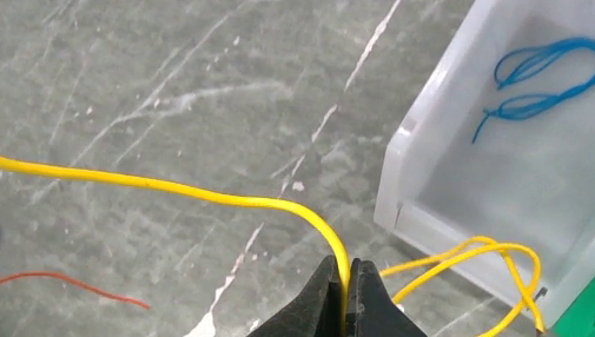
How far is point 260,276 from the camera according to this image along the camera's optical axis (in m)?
0.37

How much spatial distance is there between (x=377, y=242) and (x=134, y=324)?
203 mm

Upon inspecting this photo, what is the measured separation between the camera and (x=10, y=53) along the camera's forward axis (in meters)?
0.51

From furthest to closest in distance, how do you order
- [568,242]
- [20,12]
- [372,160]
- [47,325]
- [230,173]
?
[20,12] → [47,325] → [230,173] → [372,160] → [568,242]

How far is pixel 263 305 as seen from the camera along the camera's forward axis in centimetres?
36.6

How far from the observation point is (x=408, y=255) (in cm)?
33.0

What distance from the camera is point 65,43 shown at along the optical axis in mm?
490

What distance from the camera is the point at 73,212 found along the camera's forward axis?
451 mm

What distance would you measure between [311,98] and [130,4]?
7.65 inches

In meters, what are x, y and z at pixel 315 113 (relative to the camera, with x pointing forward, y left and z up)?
(0.378, -0.014, 0.039)

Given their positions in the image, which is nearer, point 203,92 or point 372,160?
point 372,160

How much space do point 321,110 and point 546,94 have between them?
15.5cm

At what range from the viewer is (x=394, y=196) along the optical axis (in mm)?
287

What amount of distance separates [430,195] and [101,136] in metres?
0.28

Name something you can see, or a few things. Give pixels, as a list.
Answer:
- small blue wire coil (546, 74)
- thin reddish wire (38, 273)

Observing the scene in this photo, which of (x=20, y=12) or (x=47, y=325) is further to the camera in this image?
(x=20, y=12)

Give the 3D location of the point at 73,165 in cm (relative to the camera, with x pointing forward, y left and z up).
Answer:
(46.0, 18.5, 0.1)

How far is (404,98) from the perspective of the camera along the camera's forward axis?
1.156 ft
